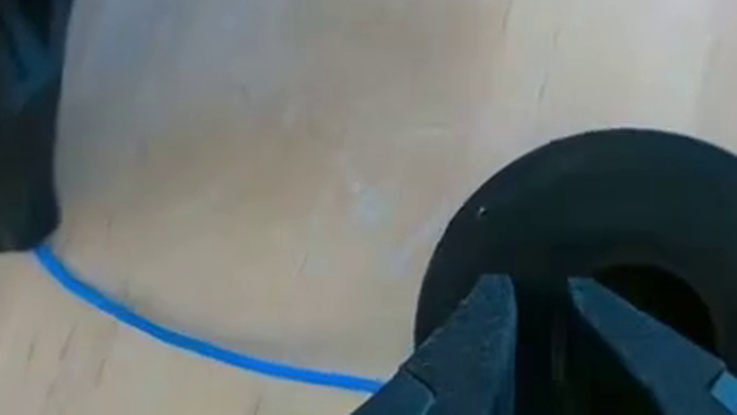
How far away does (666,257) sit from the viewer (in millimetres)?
104

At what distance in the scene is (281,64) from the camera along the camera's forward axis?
6.09 inches

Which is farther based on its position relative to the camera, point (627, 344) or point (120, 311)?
point (120, 311)

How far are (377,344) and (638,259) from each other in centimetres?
6.1

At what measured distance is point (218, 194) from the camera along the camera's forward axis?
0.15 metres

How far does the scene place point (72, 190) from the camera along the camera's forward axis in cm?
16.1

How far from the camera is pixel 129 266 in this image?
157 mm

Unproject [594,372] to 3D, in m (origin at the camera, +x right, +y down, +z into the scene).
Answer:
(0.026, 0.019, 0.079)

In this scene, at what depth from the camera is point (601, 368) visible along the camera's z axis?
77 mm

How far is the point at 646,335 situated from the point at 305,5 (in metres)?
0.11

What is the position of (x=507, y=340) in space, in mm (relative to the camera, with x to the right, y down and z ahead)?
(16, 15, 78)

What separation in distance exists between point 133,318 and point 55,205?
30 mm

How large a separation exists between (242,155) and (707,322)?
9.8 centimetres

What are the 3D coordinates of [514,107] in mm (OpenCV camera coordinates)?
(31, -21, 145)

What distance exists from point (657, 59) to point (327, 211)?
0.250 ft

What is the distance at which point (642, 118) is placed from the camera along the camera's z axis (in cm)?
14.0

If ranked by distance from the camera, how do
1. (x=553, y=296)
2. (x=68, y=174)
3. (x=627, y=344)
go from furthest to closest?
(x=68, y=174) → (x=553, y=296) → (x=627, y=344)

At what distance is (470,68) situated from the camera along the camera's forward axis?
0.483ft

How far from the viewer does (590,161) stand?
0.352 ft

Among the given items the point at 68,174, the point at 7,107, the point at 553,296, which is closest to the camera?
the point at 553,296

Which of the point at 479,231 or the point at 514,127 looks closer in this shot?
the point at 479,231

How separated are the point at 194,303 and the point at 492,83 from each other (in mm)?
78

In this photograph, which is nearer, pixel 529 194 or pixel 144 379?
pixel 529 194
